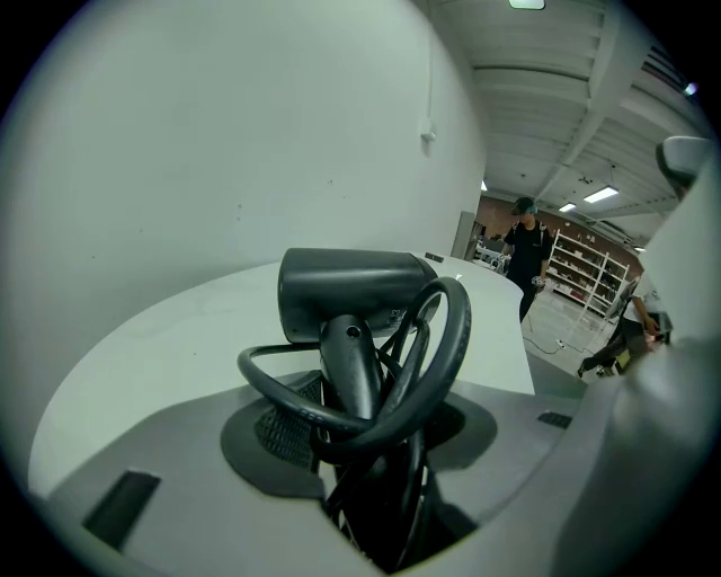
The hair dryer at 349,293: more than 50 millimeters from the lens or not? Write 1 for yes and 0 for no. 1
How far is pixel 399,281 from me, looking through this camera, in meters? 0.122 meters
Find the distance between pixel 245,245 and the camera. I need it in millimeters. 354 millimeters
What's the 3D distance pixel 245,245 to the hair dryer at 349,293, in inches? 14.6 inches
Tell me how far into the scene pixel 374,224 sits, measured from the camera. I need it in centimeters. 65.3 centimeters
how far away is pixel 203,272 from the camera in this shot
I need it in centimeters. 30.1 centimeters
